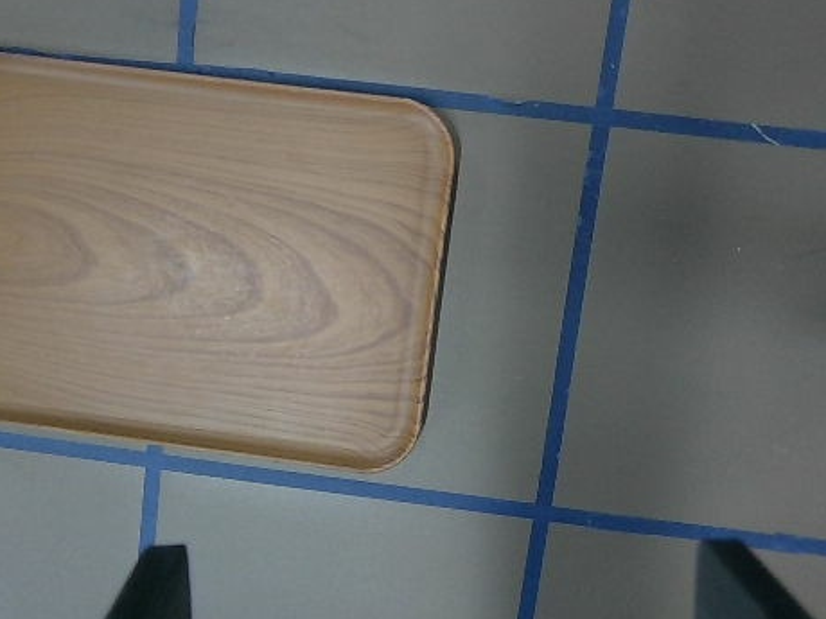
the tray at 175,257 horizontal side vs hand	left
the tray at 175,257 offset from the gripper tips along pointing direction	0.347 metres
